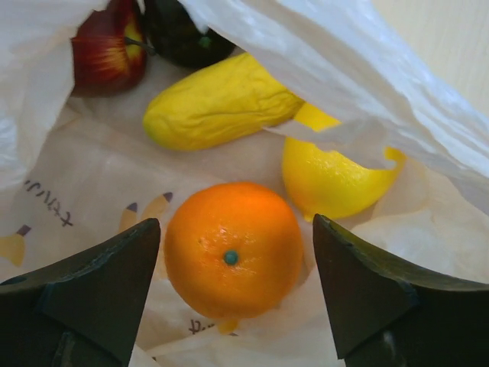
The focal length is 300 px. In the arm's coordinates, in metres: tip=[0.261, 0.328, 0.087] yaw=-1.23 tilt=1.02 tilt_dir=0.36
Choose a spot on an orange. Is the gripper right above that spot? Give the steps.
Orange: pixel (233, 248)
Going straight down, the gripper lands at: (230, 224)
Gap right in the picture ≈ 0.002 m
Gap up in the picture ≈ -0.010 m
Picture right, in the arm's axes = (cos(yaw), sin(yaw)) = (cos(-1.23), sin(-1.23)) = (0.334, -0.942)
Picture up, in the arm's axes = (-sin(yaw), cos(yaw)) = (0.942, 0.334)
Move = gap right × picture right + gap up × picture up = 0.002 × (0.334, -0.942) + (-0.010) × (0.942, 0.334) = (-0.009, -0.005) m
Goal = tip + move = (0.261, 0.328) + (-0.009, -0.005) = (0.252, 0.323) m
Distance to move = √((-0.009)² + (-0.005)²) = 0.010 m
Lined up (within 0.02 m)? 0.010 < 0.02, so yes
